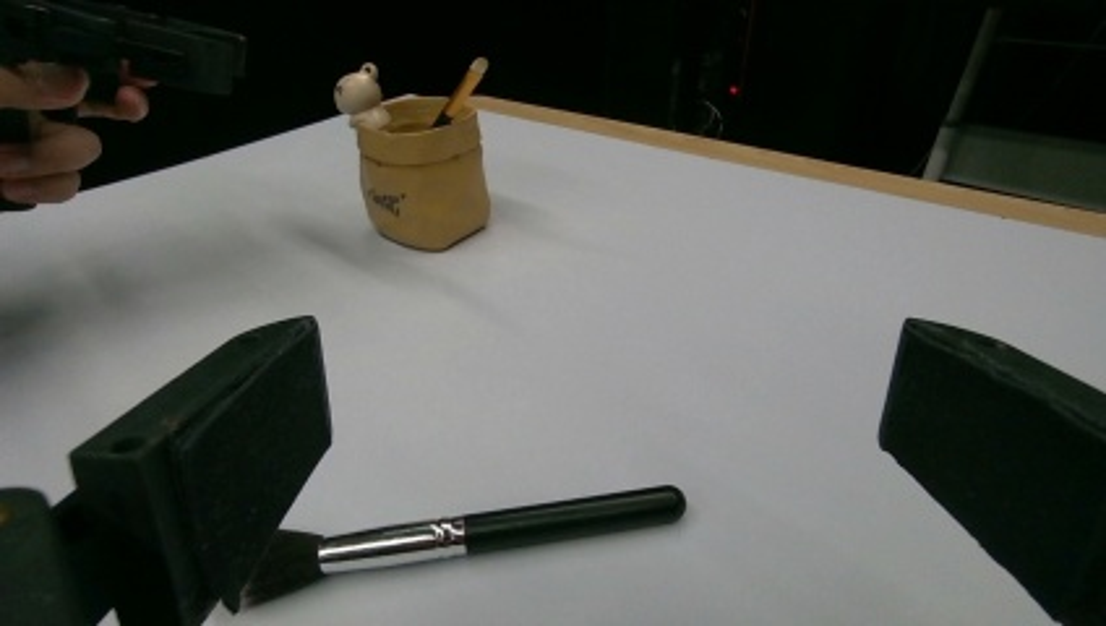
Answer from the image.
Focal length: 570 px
[request] the tan bag-shaped cup, width
I need it in cm. Answer in JSON.
[reply] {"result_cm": 7.6}
